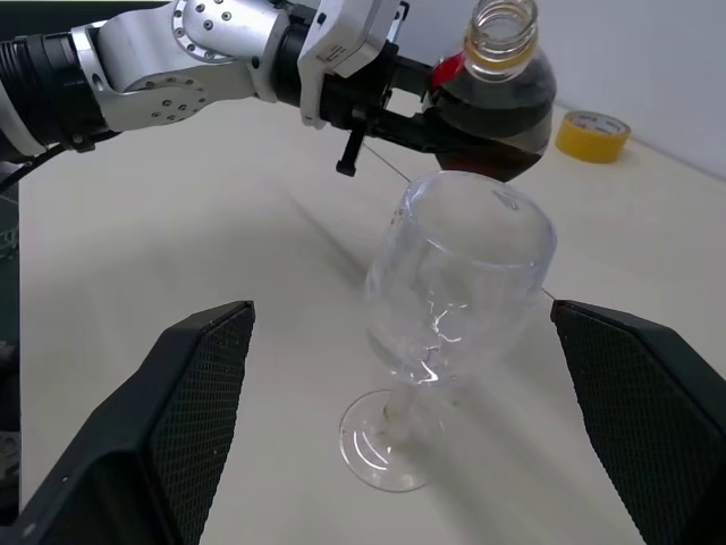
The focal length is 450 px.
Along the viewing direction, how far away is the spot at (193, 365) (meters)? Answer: 0.070 meters
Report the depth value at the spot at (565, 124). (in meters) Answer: 0.584 meters
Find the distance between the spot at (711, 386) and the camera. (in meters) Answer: 0.064 meters
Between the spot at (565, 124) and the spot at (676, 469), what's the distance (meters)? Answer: 0.610 meters
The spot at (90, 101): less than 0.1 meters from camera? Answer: No
